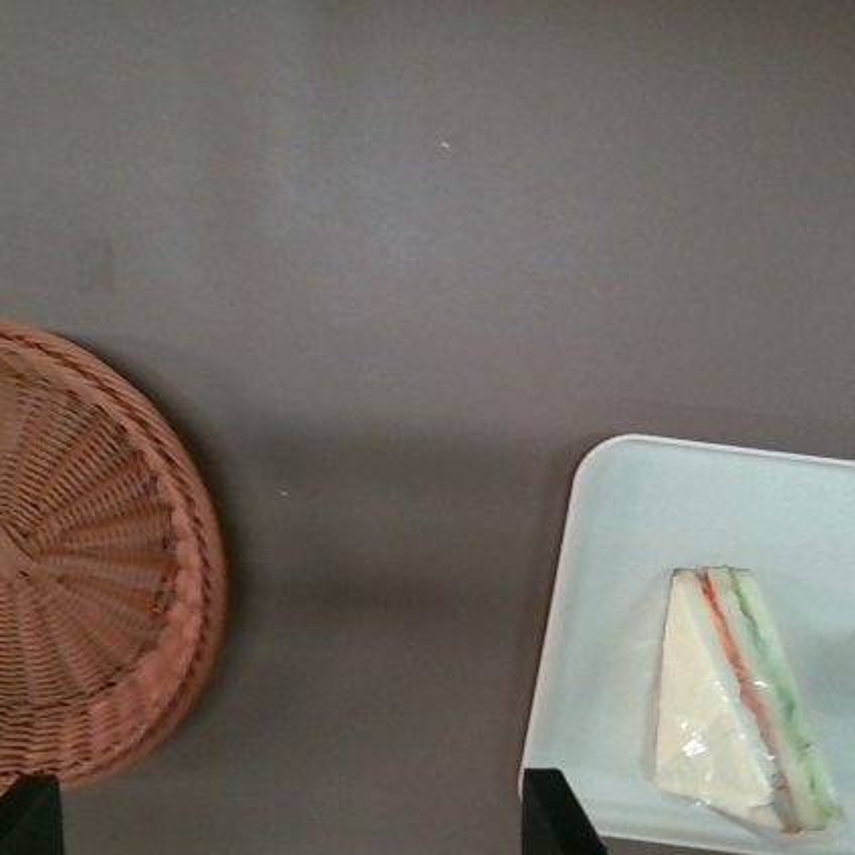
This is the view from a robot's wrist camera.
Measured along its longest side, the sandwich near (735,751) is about 140 millimetres.
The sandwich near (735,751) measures 90 millimetres across.
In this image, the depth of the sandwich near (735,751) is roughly 417 millimetres.
